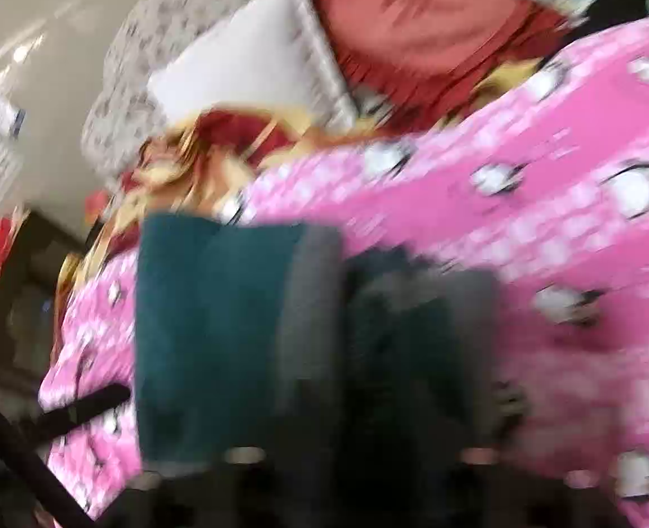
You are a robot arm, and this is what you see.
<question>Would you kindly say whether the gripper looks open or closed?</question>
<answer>Open</answer>
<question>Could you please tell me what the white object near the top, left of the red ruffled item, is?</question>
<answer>A pillow</answer>
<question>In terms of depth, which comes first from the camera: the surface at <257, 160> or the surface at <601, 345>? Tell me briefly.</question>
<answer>The surface at <601, 345>.</answer>
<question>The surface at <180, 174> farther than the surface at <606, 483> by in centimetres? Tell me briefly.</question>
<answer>Something like 49.2 centimeters.</answer>
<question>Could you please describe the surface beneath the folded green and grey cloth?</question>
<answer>A pink patterned bedspread</answer>
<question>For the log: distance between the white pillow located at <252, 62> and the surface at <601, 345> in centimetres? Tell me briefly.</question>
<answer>Roughly 62.7 centimeters in a straight line.</answer>
